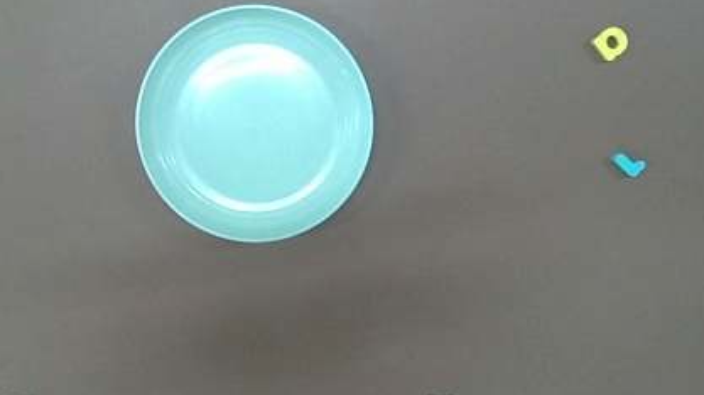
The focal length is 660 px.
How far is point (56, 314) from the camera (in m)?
0.59
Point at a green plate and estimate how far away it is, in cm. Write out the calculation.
Position in the image: (254, 113)
Edges: (135, 123), (372, 123)
Span in pixels = 372 - 135 = 237 px
Physical span ≈ 19.7 cm
Depth = focal length * physical span / span in pixels = 660 * 19.7 / 237 = 54.9 cm
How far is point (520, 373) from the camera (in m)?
0.59
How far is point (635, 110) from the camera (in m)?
0.57
